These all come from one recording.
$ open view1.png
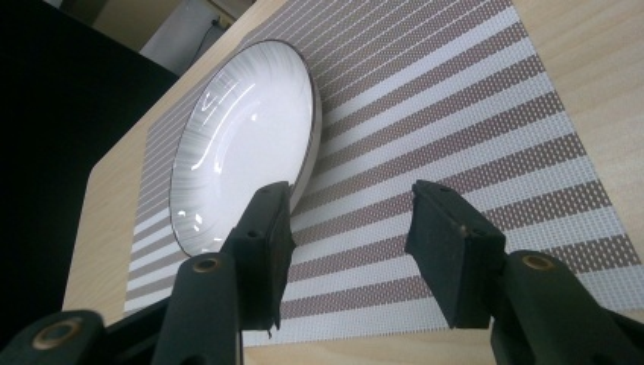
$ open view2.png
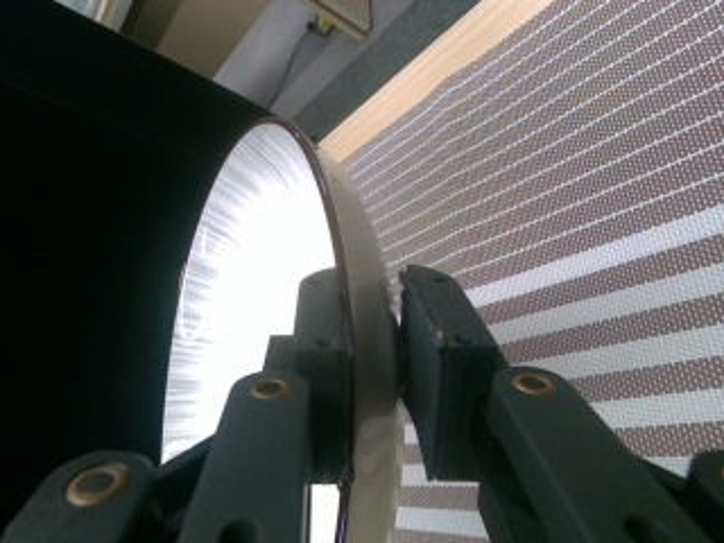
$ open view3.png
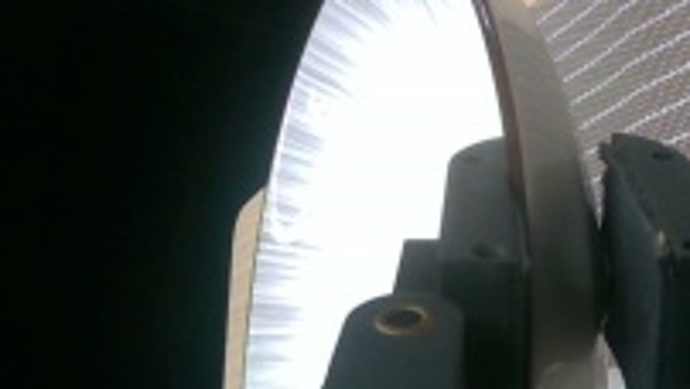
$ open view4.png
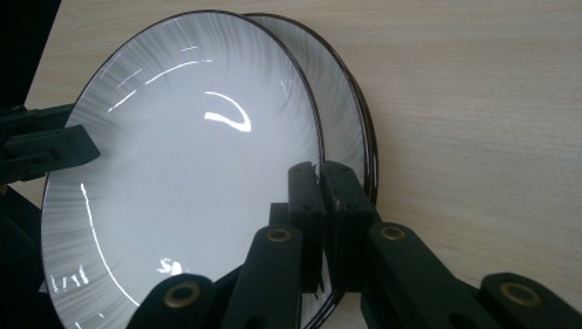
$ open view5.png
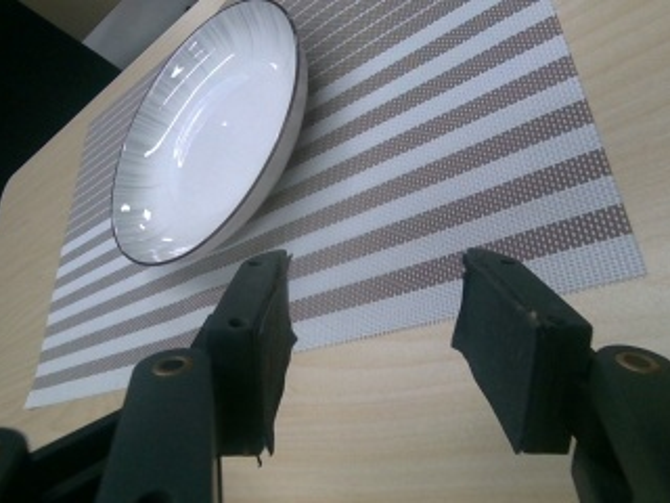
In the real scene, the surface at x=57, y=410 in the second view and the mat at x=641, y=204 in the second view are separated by 1301 mm, point to point.
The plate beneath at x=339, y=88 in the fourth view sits 122 mm from the camera.
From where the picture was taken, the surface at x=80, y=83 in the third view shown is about 1443 mm away.
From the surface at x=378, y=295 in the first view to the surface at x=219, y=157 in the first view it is 203 mm.
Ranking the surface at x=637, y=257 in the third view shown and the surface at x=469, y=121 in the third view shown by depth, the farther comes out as the surface at x=469, y=121 in the third view shown.
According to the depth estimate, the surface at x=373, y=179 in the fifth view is 225 mm from the camera.
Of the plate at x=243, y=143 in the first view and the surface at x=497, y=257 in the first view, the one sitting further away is the plate at x=243, y=143 in the first view.
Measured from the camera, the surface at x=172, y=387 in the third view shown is 1369 mm away.
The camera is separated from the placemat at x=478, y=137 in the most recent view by 196 mm.
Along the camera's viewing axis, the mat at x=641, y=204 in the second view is 223 mm out.
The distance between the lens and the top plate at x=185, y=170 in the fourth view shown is 197 mm.
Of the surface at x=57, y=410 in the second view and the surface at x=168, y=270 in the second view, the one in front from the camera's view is the surface at x=57, y=410 in the second view.
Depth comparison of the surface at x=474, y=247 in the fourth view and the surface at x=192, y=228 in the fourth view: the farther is the surface at x=192, y=228 in the fourth view.
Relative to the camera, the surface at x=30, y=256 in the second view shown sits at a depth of 1187 mm.
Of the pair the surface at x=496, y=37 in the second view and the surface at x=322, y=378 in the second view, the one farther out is the surface at x=496, y=37 in the second view.
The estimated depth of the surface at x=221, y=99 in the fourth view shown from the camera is 188 mm.
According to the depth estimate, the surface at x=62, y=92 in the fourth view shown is 378 mm from the camera.
